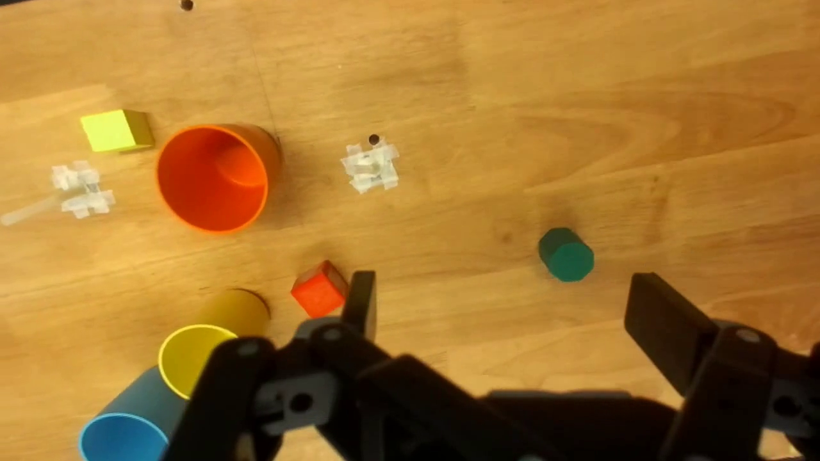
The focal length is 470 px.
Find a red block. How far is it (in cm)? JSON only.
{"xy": [320, 285], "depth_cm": 41.5}
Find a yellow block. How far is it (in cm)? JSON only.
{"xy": [118, 130], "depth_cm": 36.5}
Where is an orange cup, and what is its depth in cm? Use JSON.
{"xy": [220, 159], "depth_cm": 39.9}
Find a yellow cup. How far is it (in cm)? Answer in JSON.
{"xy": [234, 315], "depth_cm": 39.8}
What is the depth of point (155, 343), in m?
0.465
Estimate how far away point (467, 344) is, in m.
0.474
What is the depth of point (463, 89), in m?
0.388
